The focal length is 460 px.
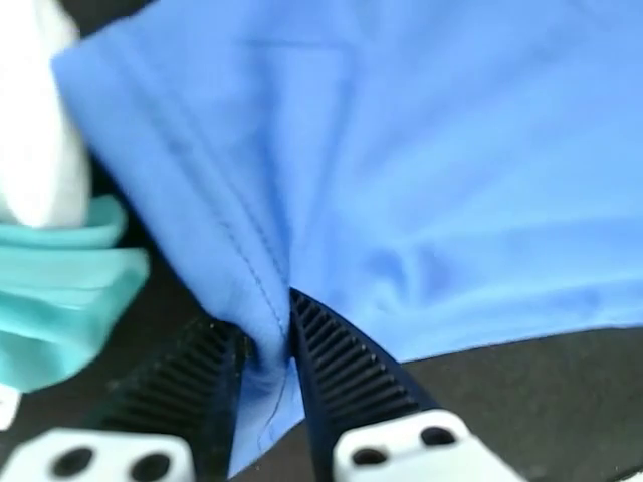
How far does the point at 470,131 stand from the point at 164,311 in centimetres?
11.5

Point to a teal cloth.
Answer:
(60,291)

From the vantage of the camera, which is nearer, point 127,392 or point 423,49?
point 127,392

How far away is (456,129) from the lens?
13.7 centimetres

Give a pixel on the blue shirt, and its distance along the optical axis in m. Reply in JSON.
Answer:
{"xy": [422, 152], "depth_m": 0.136}

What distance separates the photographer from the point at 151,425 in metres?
0.080

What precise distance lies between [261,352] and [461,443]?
0.060 metres

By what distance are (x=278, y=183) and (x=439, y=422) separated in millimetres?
77

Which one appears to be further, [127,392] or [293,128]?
[293,128]

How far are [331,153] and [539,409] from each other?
160mm

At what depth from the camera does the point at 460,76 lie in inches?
5.21

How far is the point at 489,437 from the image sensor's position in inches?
8.40

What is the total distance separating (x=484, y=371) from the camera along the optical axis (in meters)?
0.192

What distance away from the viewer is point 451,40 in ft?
0.420

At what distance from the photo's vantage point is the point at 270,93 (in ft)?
0.403

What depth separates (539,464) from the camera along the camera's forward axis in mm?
227

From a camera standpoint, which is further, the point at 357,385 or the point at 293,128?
the point at 293,128

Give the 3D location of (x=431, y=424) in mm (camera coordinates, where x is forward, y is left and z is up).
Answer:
(78, -21, -32)

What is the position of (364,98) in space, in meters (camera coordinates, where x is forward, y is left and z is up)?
(0.128, -0.015, 0.038)
